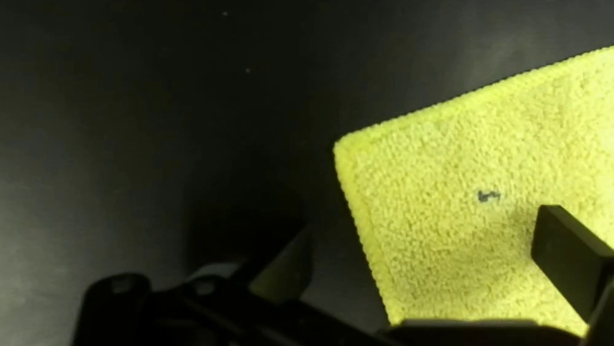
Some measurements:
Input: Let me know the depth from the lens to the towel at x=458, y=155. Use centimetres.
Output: 14.9
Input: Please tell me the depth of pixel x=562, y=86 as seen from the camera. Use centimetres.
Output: 15.3
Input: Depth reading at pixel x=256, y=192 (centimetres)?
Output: 14.5
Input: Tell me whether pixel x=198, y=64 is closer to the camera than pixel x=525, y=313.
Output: yep
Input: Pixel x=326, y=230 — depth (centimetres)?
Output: 15.0
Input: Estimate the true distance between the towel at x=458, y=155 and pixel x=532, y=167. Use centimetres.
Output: 2.9
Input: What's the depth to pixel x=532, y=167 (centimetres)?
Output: 15.5
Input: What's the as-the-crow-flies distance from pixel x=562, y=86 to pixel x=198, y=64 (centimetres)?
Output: 12.3
